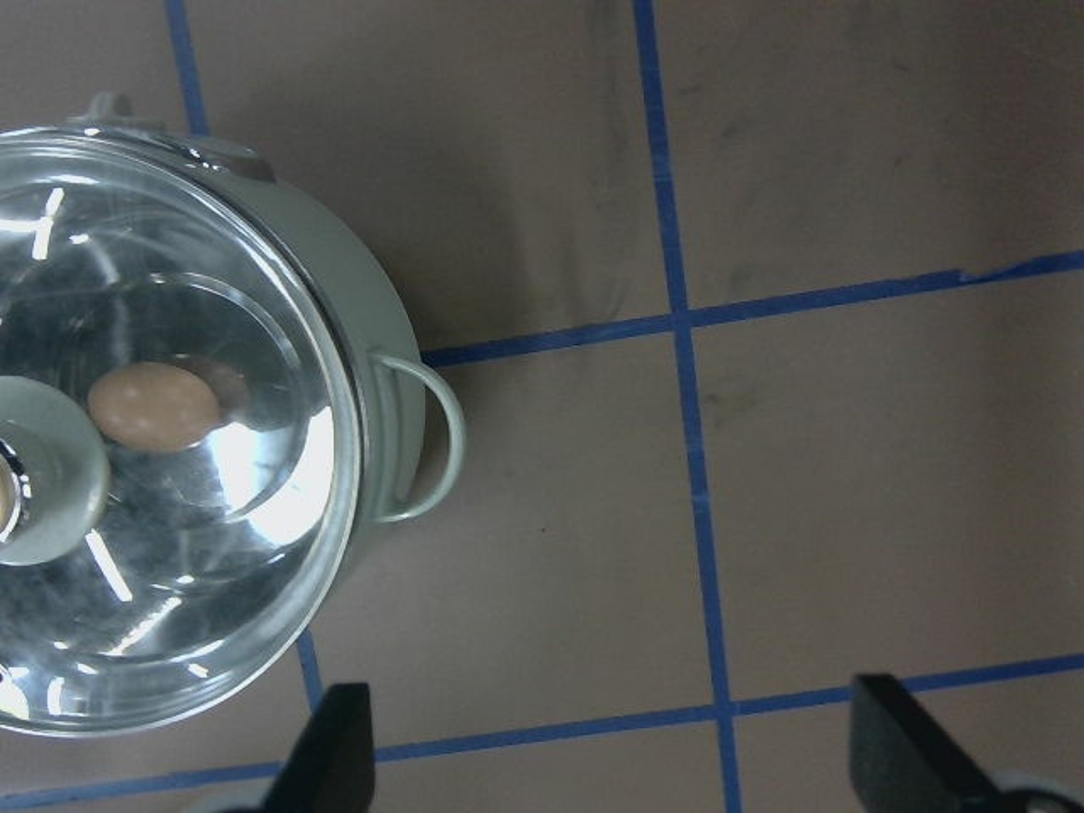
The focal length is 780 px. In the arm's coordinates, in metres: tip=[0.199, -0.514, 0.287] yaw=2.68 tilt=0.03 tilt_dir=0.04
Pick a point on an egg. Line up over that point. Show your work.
Egg: at (148, 405)
Where the gripper would land: (583, 453)
Gap right in the picture ~ -0.207 m
Gap up in the picture ~ 0.039 m
Picture right, in the arm's axes = (cos(yaw), sin(yaw)) = (cos(2.68), sin(2.68)) = (-0.895, 0.445)
Picture up, in the arm's axes = (-sin(yaw), cos(yaw)) = (-0.445, -0.895)
Move = gap right * picture right + gap up * picture up = -0.207 * (-0.895, 0.445) + 0.039 * (-0.445, -0.895) = (0.168, -0.127) m
New position = tip + move = (0.199, -0.514) + (0.168, -0.127) = (0.367, -0.641) m
Length of the move = sqrt(0.168**2 + (-0.127)**2) = 0.211 m
Lined up to begin with (within 0.02 m)? 0.211 >= 0.02, so no
